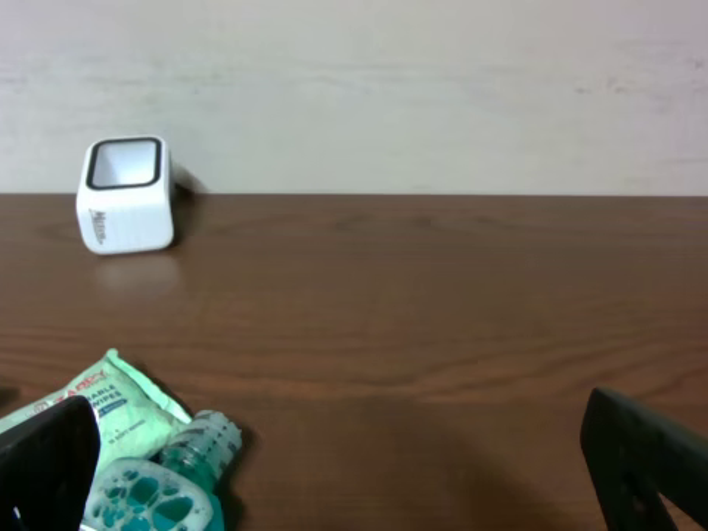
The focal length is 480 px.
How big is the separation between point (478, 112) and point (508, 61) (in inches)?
2.43

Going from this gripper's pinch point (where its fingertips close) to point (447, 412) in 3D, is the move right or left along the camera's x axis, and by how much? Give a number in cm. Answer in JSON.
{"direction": "right", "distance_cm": 6.4}

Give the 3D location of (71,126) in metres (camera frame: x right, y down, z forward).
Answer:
(-0.339, -0.167, 0.555)

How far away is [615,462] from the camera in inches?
3.45

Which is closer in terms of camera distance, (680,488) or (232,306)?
(680,488)

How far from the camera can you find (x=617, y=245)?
50.4cm

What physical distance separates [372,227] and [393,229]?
0.074 ft

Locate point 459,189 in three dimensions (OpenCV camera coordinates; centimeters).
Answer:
(13.2, -9.6, 61.1)

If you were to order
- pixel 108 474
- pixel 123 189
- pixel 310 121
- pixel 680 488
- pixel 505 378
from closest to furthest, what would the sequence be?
pixel 680 488, pixel 108 474, pixel 505 378, pixel 123 189, pixel 310 121

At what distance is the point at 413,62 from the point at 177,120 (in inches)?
11.00

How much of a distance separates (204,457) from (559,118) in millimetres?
534

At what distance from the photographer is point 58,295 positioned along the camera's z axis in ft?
1.35

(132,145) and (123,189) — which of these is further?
(132,145)

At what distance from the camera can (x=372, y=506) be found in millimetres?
253

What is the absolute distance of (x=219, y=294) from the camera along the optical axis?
418 mm

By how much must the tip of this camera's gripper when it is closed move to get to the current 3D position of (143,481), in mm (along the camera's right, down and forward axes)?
(-94, 67, 124)

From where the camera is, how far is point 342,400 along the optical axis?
314 mm

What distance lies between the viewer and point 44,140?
0.56m

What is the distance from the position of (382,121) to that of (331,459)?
0.40 meters

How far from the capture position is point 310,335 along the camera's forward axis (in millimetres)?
370

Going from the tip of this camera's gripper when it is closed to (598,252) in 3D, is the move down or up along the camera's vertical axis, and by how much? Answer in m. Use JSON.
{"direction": "up", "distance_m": 0.047}

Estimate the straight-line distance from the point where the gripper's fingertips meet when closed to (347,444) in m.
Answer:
0.20

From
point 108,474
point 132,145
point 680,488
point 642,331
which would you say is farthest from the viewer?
point 132,145

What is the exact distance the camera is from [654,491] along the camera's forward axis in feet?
0.27

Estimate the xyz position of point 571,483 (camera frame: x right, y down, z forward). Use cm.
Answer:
(11.9, 12.0, 26.8)

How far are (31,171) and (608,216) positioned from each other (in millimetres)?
706

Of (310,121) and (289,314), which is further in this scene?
(310,121)
